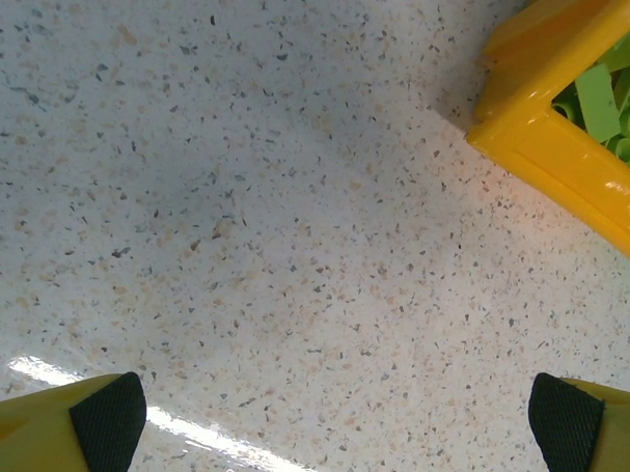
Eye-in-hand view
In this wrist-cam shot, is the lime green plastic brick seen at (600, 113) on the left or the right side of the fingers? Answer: right
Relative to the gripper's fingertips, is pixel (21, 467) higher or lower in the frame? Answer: lower
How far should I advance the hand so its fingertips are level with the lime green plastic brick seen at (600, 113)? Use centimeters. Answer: 11.4
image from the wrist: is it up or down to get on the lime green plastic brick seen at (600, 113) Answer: up
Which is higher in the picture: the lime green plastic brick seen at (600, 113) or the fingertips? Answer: the lime green plastic brick seen at (600, 113)
